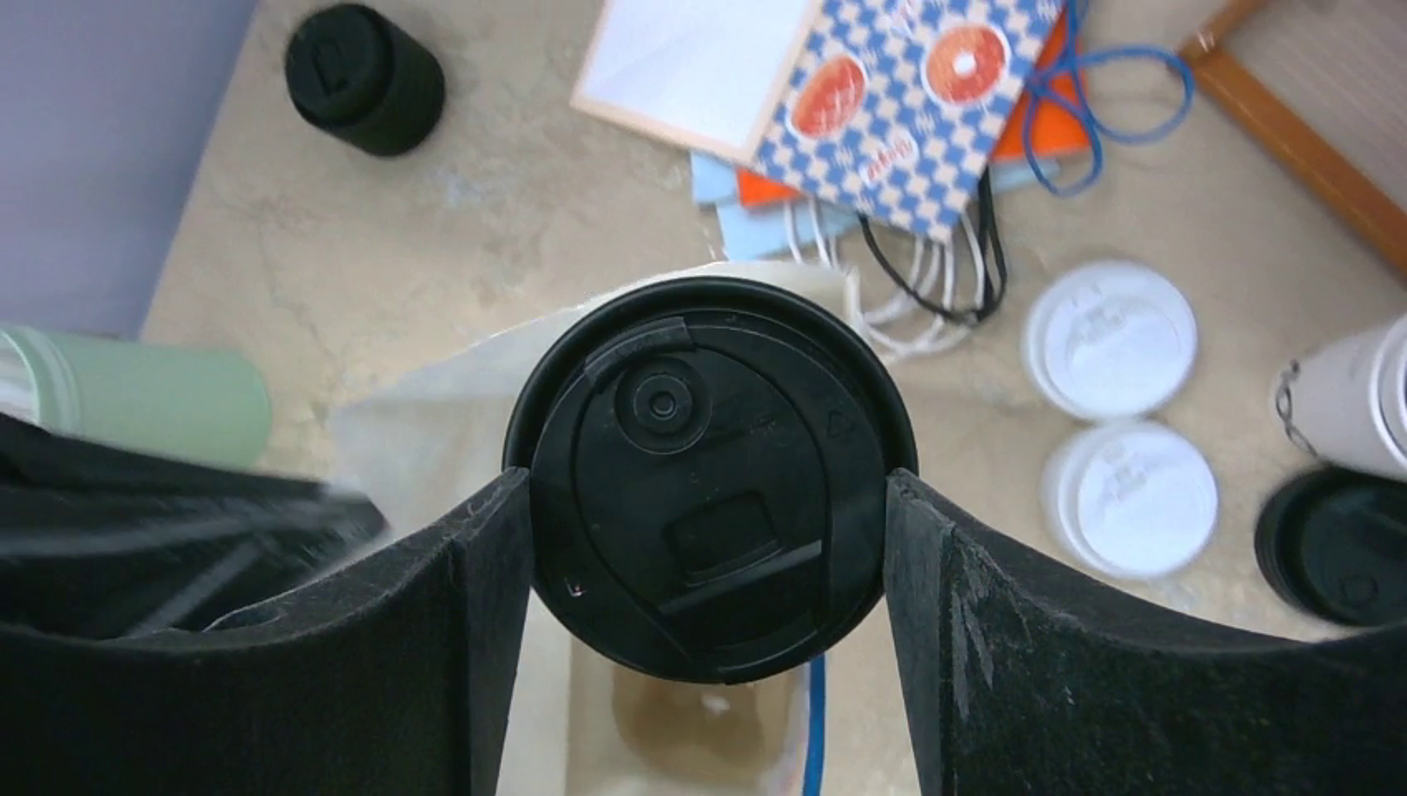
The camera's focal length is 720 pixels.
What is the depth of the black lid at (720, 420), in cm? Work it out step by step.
Physical size ~ 8.0 cm
Opposite edges: (649, 672), (759, 284)
Size in pixels = sqrt((759 - 649)**2 + (672 - 284)**2) = 403 px
Depth = focal length * physical size / size in pixels = 720 * 8.0 / 403 = 14.3 cm
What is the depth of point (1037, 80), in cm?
41.0
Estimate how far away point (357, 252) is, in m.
0.535
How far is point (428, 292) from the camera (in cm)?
52.2
